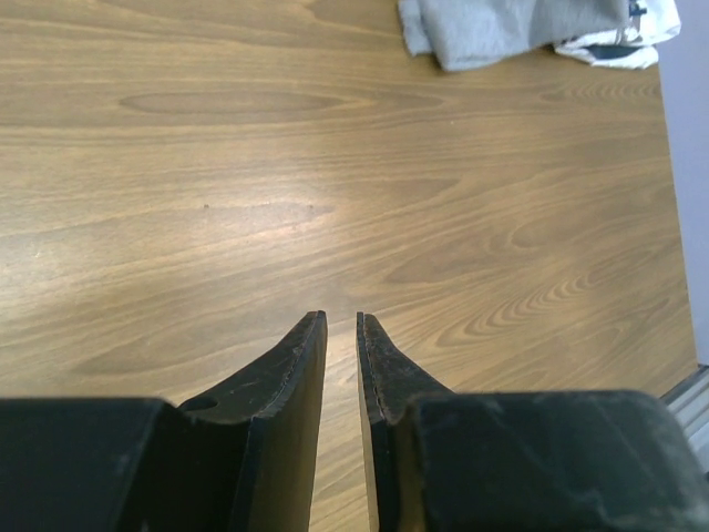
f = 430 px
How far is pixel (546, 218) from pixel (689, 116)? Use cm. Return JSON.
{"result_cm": 34.9}

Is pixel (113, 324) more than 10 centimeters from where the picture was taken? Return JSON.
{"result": true}

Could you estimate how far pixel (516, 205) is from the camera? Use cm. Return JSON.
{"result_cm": 43.7}

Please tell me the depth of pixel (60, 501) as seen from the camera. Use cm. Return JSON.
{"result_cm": 2.9}

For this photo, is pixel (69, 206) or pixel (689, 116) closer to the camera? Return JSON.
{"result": "pixel (69, 206)"}

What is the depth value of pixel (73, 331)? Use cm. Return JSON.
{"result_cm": 24.0}

